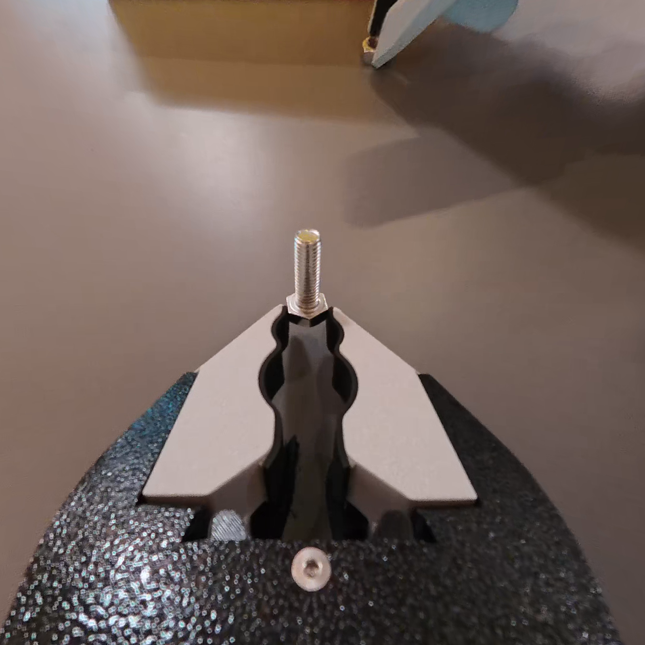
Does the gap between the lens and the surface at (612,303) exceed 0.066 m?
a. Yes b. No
a. Yes
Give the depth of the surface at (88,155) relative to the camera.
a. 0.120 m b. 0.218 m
b. 0.218 m
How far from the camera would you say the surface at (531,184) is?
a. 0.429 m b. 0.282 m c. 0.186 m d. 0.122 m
c. 0.186 m
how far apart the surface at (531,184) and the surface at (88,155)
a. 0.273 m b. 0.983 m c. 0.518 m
a. 0.273 m
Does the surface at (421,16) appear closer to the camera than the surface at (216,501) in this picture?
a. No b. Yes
a. No
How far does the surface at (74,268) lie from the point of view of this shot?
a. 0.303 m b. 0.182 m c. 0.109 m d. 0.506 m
b. 0.182 m
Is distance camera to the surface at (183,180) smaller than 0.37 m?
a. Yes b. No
a. Yes
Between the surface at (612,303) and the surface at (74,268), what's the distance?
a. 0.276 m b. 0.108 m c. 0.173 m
a. 0.276 m
